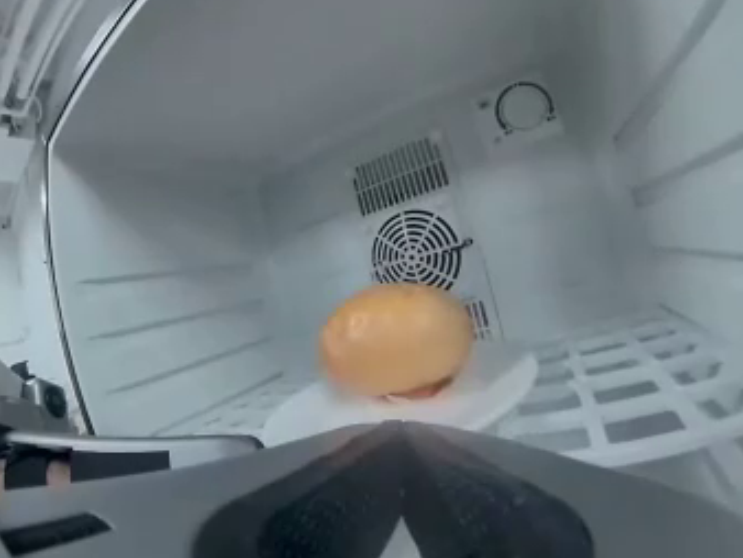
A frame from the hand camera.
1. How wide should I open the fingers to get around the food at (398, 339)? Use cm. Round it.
8
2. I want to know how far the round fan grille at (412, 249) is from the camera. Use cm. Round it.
29
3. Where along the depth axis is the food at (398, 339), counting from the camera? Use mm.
168
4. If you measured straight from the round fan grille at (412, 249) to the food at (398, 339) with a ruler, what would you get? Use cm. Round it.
13
